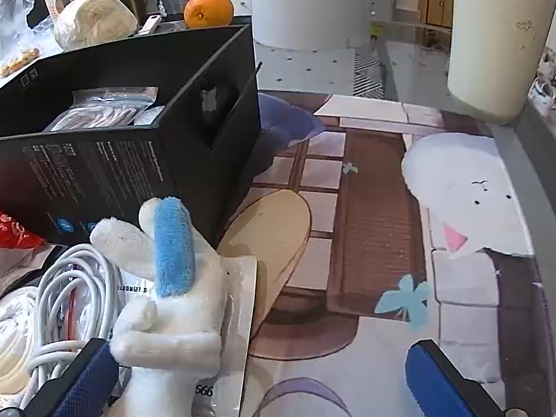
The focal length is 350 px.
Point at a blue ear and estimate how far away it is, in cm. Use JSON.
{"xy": [174, 255], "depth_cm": 10.9}
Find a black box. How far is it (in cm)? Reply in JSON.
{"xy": [60, 181], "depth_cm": 13.1}
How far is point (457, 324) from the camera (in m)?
0.128
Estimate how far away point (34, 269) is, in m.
0.156
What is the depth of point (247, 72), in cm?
17.5
